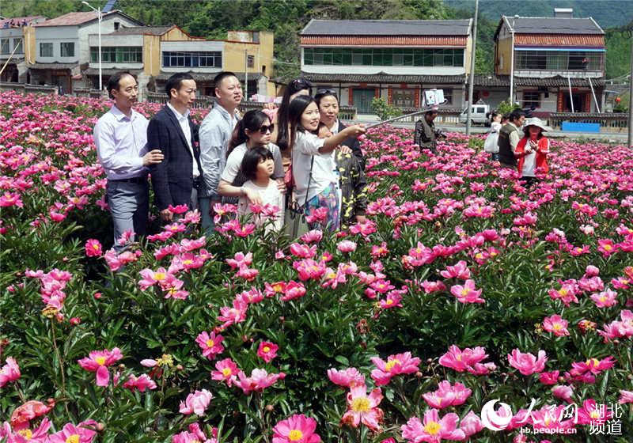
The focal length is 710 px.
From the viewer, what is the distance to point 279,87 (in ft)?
180

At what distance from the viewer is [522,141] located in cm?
737

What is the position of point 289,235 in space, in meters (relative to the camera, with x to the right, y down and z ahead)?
(-0.16, 0.09, 4.40)

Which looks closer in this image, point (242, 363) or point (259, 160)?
point (242, 363)

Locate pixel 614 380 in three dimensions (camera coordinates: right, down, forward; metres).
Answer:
(1.06, 0.56, 2.54)

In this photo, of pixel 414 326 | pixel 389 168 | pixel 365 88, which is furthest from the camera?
pixel 365 88

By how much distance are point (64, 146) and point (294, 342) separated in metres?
5.47

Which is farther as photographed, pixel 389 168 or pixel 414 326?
pixel 389 168

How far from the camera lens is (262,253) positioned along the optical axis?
13.0ft

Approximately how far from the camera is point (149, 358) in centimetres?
294

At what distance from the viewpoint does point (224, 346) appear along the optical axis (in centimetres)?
286

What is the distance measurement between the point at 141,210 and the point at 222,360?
2.19m

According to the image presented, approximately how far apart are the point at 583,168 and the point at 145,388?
885cm

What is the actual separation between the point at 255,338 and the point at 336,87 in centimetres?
4702

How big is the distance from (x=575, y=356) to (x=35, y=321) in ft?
7.44

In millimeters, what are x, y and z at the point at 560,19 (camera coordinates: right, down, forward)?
(17212, -14255, 50281)

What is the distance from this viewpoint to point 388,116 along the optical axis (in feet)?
112

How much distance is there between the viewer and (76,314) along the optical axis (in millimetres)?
3119

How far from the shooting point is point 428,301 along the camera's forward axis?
328 centimetres

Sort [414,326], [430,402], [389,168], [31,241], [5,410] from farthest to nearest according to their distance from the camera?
[389,168] → [31,241] → [414,326] → [5,410] → [430,402]

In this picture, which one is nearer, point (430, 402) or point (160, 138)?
point (430, 402)

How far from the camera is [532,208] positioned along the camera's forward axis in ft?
17.7

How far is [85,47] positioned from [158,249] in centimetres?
5849
